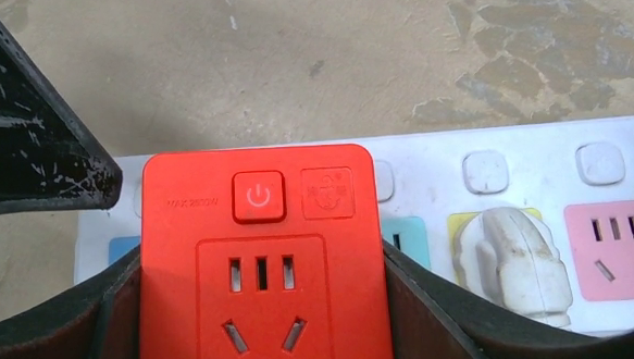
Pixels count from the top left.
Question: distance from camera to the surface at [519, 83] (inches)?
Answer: 9in

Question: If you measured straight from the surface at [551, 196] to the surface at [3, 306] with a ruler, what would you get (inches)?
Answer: 10in

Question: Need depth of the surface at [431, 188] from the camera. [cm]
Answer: 21cm

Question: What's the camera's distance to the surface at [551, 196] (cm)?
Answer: 21cm

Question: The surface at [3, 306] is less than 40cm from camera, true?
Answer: Yes

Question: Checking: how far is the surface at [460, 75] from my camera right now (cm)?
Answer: 23cm

